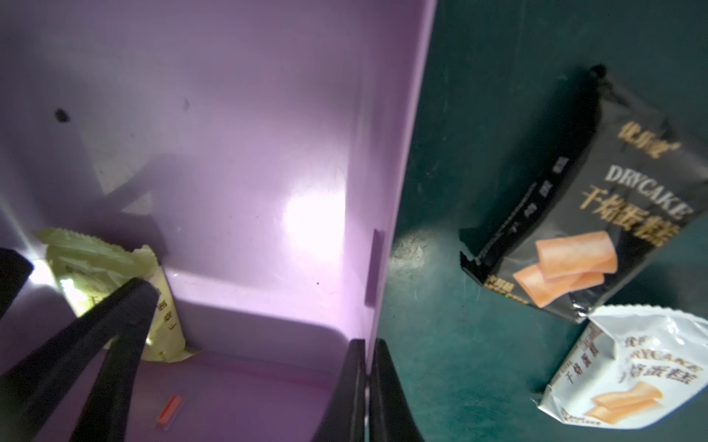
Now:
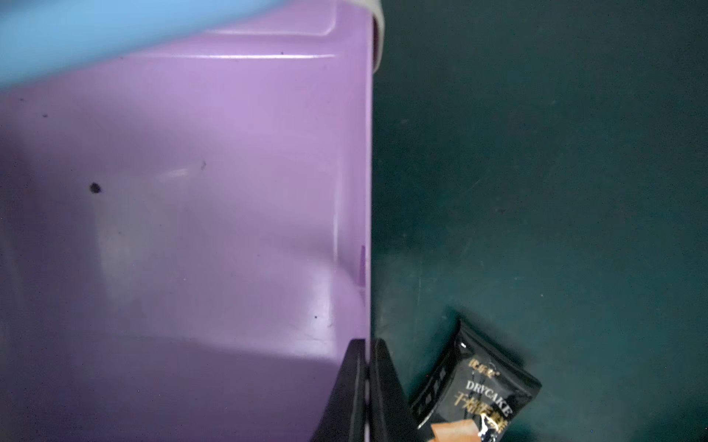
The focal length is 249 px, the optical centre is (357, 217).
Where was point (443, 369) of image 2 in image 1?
[560, 159]
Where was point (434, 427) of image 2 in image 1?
[540, 244]
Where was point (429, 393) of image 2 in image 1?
[531, 203]
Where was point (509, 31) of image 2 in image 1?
out of view
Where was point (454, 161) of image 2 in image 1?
out of view
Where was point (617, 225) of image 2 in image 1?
out of view
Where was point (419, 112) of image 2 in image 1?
out of view
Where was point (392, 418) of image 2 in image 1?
on the gripper
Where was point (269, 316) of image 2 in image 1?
[280, 120]
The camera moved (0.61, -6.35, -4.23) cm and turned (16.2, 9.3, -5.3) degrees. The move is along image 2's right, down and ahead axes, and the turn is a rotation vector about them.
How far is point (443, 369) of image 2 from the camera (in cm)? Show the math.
Match in image 1: (560, 159)
Lens distortion: small, but non-square pixels can throw off triangulation
Depth by eye ≈ 13.4 cm
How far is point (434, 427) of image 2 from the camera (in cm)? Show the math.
Match in image 1: (540, 244)
Lens distortion: small, but non-square pixels can throw off triangulation
Depth by eye ≈ 12.9 cm
